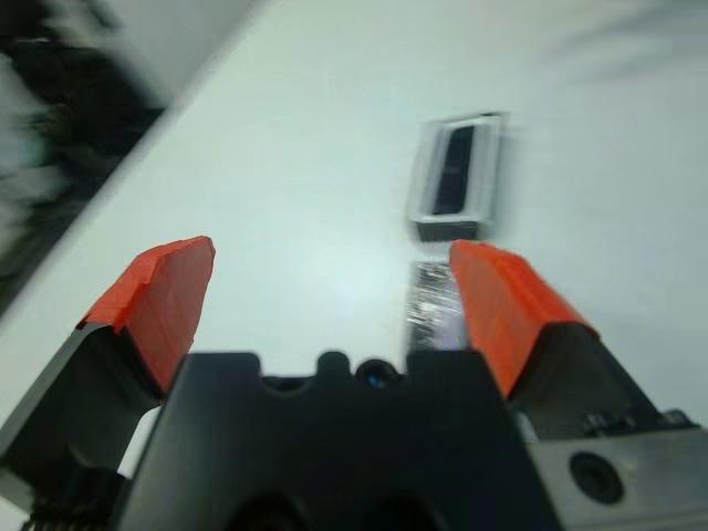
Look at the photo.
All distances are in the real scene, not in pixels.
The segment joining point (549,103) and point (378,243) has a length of 17.5 cm.
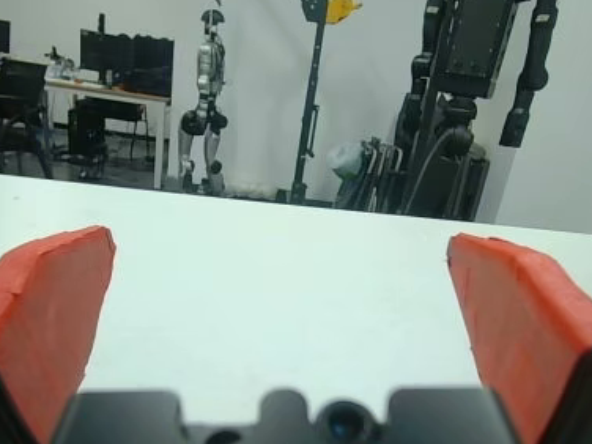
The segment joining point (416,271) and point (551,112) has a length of 226.6 cm.
